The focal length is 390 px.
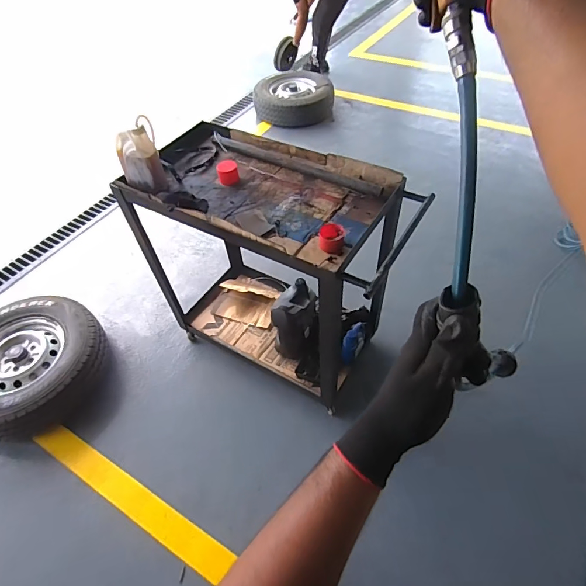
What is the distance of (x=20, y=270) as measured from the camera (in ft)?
7.674

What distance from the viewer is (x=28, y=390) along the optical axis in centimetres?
156.3

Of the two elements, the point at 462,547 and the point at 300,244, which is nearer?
the point at 300,244

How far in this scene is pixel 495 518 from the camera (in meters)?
1.464

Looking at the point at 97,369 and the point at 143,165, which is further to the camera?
the point at 97,369

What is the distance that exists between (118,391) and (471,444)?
1492 mm

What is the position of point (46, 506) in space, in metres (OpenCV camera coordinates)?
(-0.931, 0.808, 1.454)

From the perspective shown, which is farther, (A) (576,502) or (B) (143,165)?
(A) (576,502)

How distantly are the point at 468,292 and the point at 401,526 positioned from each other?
151.0cm

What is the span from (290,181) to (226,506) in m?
1.233

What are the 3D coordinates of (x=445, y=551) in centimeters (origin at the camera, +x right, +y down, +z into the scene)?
(57.6, 98.0, 146.6)

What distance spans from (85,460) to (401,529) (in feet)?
4.146

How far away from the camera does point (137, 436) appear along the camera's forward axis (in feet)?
5.337

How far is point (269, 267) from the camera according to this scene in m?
1.915

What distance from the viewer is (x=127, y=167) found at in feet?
4.162

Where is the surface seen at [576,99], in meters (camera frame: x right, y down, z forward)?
(0.165, -0.113, 0.232)

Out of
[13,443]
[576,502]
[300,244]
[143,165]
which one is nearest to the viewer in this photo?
[300,244]

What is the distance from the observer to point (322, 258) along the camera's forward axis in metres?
1.031

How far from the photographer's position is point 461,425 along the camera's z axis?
1.592 meters

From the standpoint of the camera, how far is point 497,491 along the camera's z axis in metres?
1.495

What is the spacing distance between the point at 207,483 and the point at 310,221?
1.122 metres

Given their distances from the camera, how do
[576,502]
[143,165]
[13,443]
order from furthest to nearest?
[13,443] > [576,502] > [143,165]

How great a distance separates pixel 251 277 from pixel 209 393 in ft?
2.044
